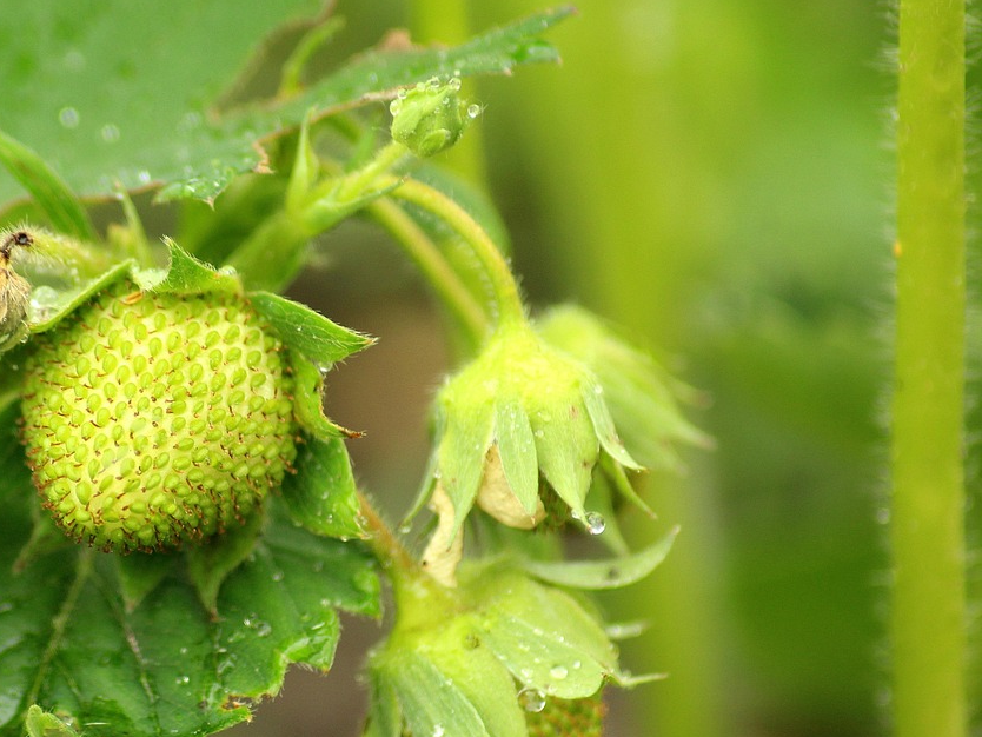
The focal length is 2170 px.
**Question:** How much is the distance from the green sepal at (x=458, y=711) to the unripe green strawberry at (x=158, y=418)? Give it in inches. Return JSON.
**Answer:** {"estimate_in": 1.0}

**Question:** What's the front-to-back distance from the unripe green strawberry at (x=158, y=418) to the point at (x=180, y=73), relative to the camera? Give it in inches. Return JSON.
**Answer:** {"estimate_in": 1.3}

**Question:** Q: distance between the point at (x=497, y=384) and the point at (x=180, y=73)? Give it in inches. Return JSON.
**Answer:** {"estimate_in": 1.6}

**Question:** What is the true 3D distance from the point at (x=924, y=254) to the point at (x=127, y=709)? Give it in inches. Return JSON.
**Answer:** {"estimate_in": 2.2}

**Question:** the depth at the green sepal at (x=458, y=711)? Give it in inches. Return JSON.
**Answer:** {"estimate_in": 5.0}

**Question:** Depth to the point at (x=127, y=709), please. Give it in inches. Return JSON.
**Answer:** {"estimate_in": 5.0}

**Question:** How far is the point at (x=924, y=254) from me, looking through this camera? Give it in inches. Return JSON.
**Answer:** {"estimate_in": 5.2}

